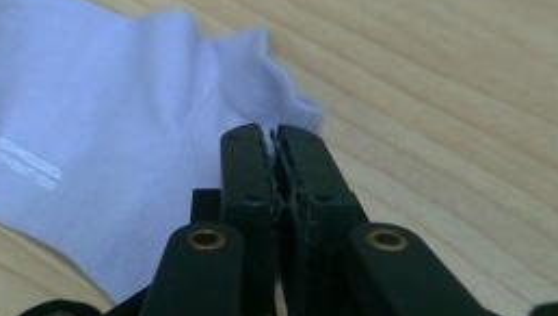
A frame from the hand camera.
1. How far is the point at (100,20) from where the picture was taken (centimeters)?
Approx. 15.9 centimeters
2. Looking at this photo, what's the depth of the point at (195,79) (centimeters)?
Approx. 14.1 centimeters
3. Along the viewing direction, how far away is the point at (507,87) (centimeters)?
Approx. 14.8 centimeters
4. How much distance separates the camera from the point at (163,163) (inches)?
Approx. 4.8 inches
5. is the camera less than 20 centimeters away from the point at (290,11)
Yes
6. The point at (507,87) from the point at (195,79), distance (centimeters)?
Approx. 9.4 centimeters
